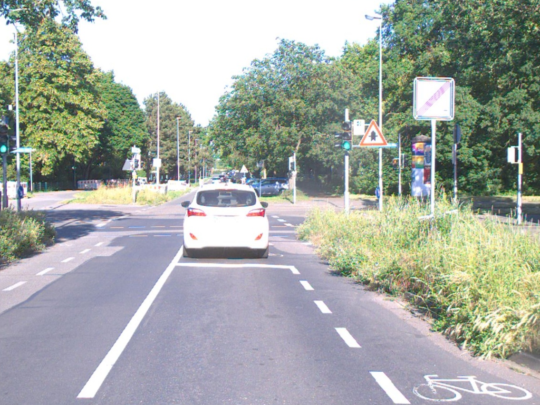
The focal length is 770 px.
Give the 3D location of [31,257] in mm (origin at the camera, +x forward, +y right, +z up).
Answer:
(16143, -5092, -1130)

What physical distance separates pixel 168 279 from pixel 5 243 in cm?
412

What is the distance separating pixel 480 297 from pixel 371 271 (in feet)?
13.1

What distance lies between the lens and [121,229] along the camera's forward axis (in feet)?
81.0

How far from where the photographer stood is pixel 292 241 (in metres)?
19.9

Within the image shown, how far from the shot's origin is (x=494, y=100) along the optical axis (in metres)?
55.1

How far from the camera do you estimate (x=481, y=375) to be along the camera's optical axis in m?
6.46

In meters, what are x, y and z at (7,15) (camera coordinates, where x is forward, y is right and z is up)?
(18.97, -6.62, 4.51)

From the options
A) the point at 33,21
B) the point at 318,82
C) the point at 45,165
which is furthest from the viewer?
the point at 45,165

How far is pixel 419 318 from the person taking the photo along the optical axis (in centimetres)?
913

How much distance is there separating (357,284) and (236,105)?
45.8m

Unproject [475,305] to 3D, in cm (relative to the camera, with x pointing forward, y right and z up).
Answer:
(782, 205, -98)

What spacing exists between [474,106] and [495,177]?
541 centimetres

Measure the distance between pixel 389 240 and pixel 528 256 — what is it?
4.12 m

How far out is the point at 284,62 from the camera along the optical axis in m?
55.8

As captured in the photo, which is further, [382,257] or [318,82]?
[318,82]

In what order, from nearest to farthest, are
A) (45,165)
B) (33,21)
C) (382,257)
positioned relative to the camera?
(382,257) → (33,21) → (45,165)

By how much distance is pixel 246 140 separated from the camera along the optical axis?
5515 centimetres

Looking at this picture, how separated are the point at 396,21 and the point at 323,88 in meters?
11.6

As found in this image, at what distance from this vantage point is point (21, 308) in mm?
9680

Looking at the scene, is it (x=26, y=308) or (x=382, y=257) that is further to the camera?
(x=382, y=257)

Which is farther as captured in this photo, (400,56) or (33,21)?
(400,56)

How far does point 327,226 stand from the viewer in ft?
68.2
